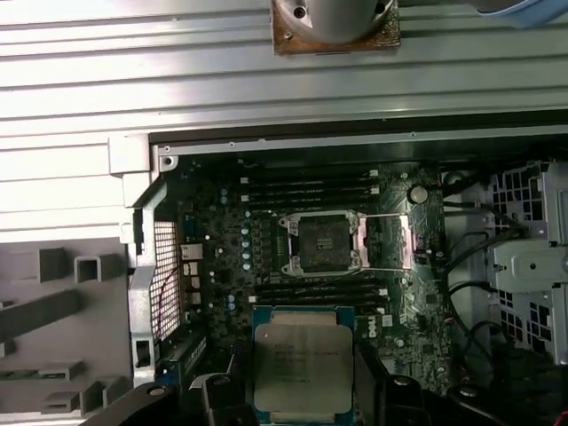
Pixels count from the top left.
measured depth of the spot at (x=123, y=187)	0.275 meters
measured depth of the spot at (x=122, y=169)	0.268 meters
measured depth of the spot at (x=394, y=129)	0.265 meters
measured depth of the spot at (x=267, y=138)	0.267 meters
measured depth of the spot at (x=228, y=155)	0.291 meters
measured depth of the spot at (x=140, y=306)	0.264 meters
the spot at (x=362, y=13) distance from lens	0.388 meters
point-to-point distance the spot at (x=267, y=138)–the spot at (x=228, y=155)	0.042 meters
